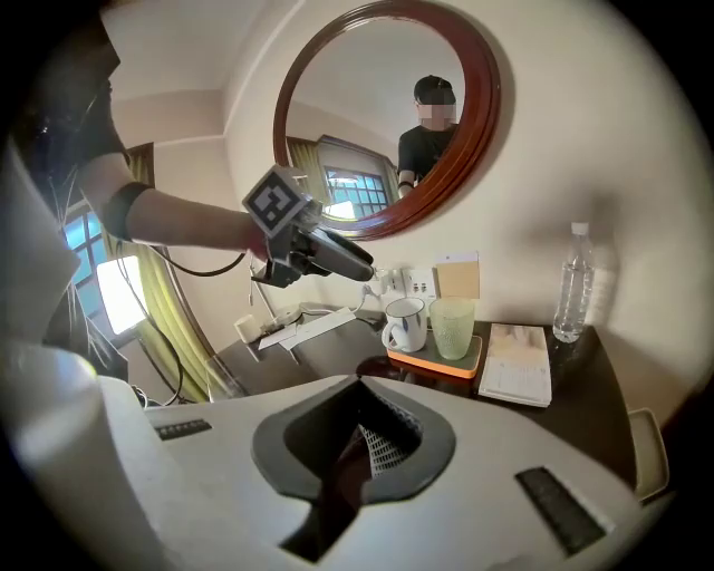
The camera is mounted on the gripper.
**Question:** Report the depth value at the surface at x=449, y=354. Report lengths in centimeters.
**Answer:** Around 27.2 centimeters.

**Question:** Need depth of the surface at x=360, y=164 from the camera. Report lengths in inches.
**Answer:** Around 16.0 inches.

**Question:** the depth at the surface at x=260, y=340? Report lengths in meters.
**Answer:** Around 0.585 meters.

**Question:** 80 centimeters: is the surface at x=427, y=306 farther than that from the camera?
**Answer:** No.

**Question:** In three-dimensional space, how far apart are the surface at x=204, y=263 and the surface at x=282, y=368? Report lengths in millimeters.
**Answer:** Around 1121 millimeters.

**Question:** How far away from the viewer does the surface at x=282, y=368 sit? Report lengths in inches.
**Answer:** Around 16.0 inches.

